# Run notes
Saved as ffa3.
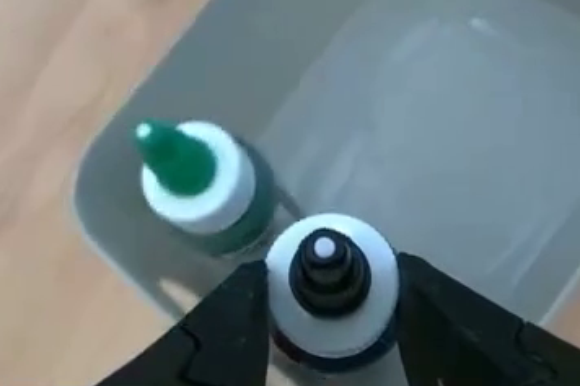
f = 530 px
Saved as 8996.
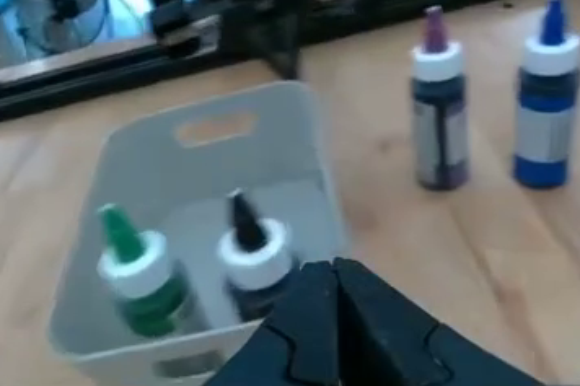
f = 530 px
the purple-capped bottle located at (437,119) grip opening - 3.1 centimeters.
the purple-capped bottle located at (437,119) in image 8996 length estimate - 11.7 centimeters.
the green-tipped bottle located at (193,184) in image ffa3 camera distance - 12.4 centimeters.
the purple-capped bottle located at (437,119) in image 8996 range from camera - 32.1 centimeters.
